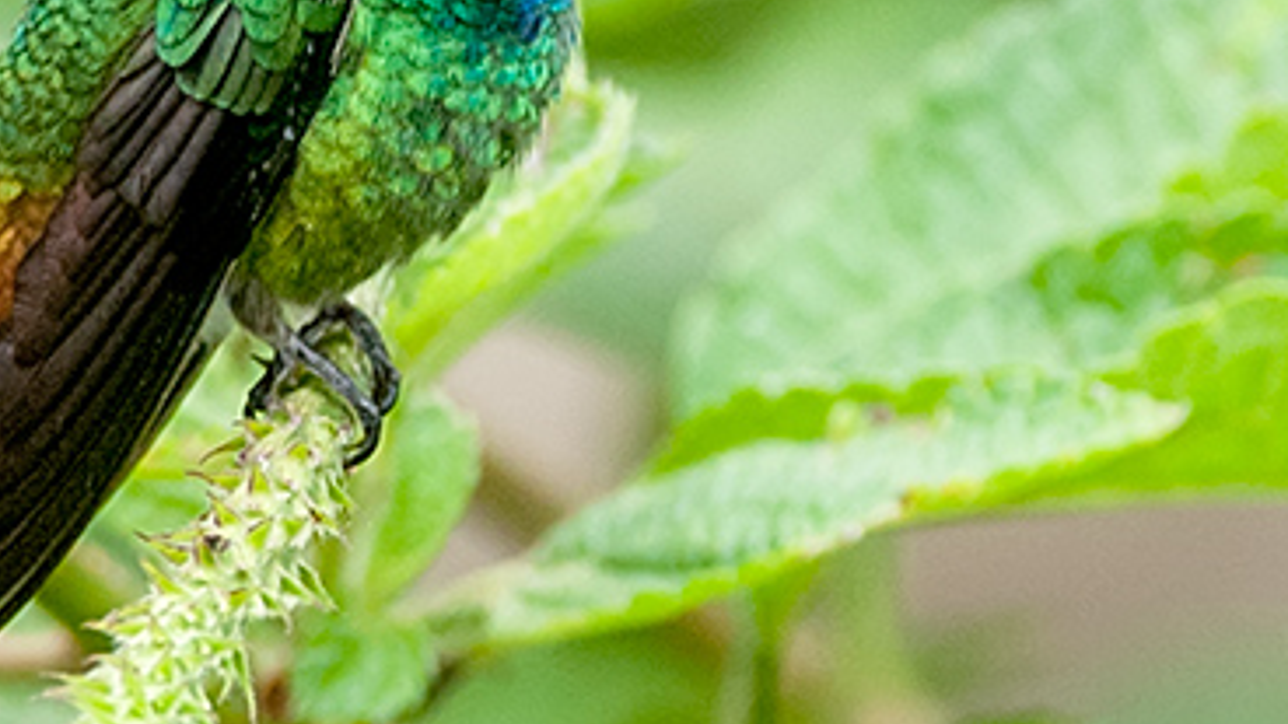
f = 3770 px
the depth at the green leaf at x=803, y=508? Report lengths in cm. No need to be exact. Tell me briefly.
Roughly 26 centimetres from the viewpoint.

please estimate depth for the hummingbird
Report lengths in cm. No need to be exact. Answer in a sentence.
The camera is 21 centimetres from the hummingbird.

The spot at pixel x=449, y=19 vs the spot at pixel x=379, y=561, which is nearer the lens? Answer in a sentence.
It looks like the spot at pixel x=449, y=19 is nearer.

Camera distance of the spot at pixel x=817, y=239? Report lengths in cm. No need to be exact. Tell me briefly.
Roughly 32 centimetres from the viewpoint.

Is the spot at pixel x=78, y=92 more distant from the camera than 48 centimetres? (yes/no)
no

